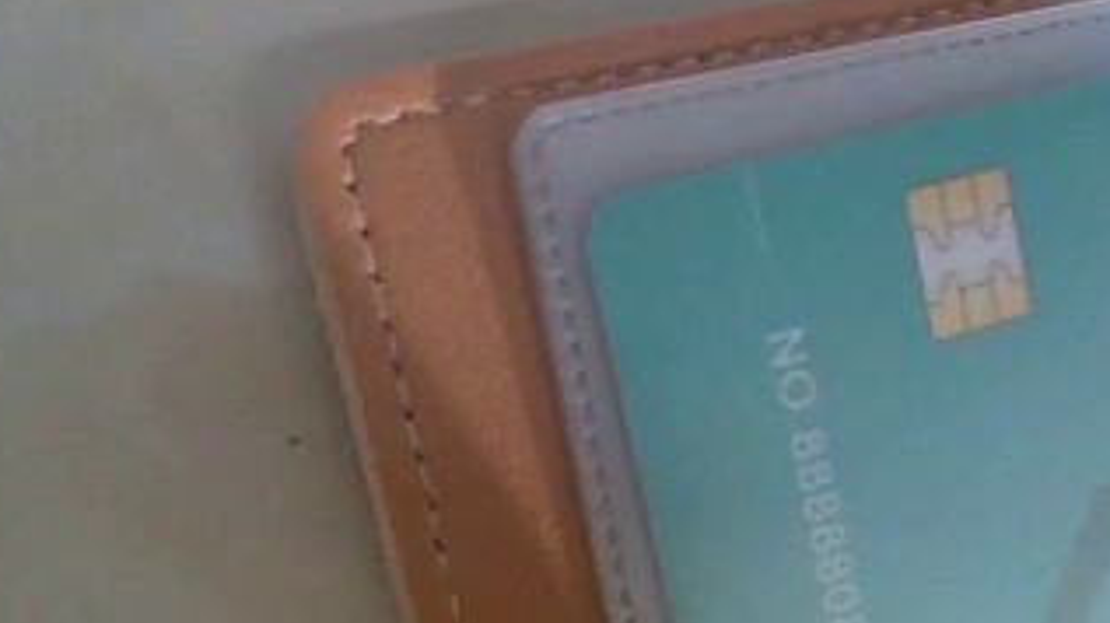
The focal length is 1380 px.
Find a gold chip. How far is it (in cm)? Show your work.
Pixel: (968, 246)
Edges: (953, 178), (983, 326)
Apparent size = √((983 − 953)² + (326 − 178)²) = 151 px
Real size ≈ 1.1 cm
Depth = focal length × real size / apparent size = 1380 × 1.1 / 151 = 10.1 cm
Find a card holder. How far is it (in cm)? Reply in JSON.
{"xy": [432, 526], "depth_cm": 9.2}
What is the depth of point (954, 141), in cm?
10.0
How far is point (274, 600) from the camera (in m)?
0.090
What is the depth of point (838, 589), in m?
0.096
